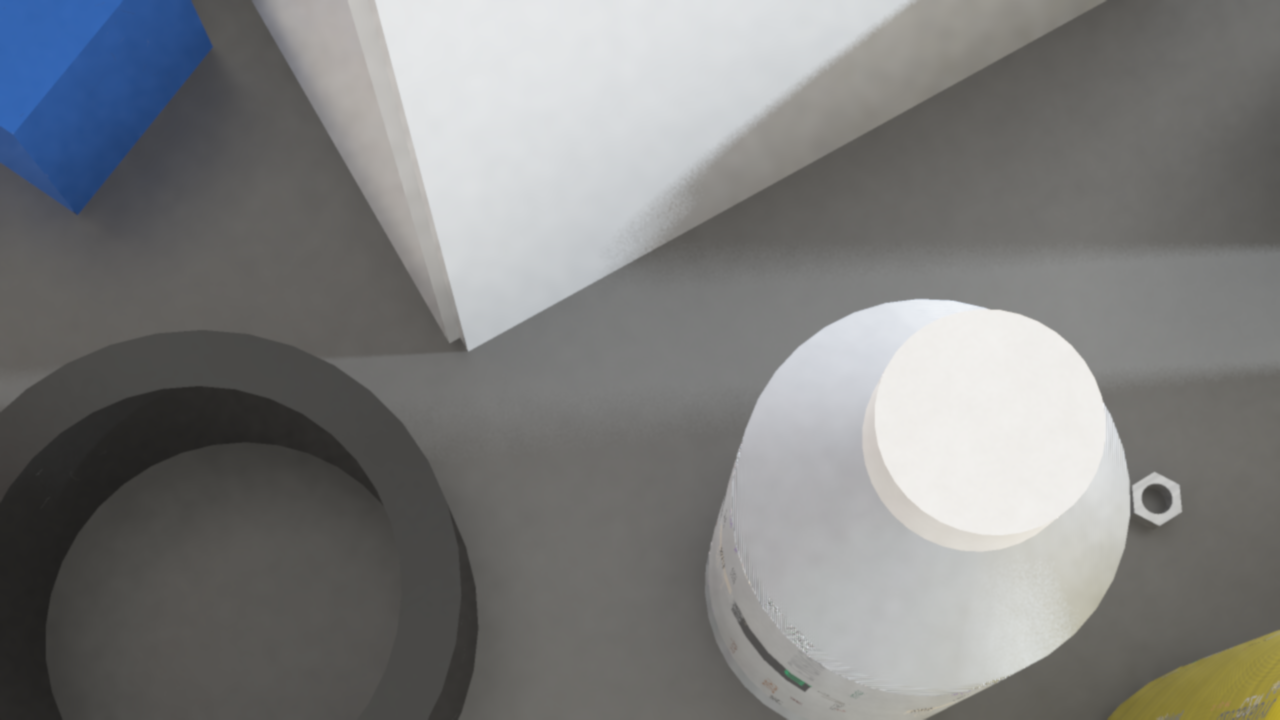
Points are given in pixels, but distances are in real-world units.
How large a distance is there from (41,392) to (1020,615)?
18.2 cm

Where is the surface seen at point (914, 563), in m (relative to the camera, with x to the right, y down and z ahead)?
(0.038, 0.028, 0.273)

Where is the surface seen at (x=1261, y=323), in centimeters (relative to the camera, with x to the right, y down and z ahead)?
(13.1, -0.8, 41.5)

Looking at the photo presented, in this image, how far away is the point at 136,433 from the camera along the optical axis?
1.244 ft

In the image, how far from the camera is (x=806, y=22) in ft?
1.12

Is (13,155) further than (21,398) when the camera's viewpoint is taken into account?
Yes

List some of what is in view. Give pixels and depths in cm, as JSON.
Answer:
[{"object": "nut", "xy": [1169, 496], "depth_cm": 40.2}]

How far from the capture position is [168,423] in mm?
381

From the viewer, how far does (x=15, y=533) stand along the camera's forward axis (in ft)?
1.20

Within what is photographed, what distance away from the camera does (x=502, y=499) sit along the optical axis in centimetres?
40.3

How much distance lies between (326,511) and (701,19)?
143 millimetres

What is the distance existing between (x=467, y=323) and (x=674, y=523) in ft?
0.19

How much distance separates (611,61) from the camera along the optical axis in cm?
30.8

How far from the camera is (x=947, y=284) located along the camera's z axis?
416 mm

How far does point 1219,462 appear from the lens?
1.335 ft

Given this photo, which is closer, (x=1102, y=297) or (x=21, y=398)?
(x=21, y=398)

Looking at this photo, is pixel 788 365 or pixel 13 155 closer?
pixel 788 365

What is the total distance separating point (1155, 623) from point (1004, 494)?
0.16m
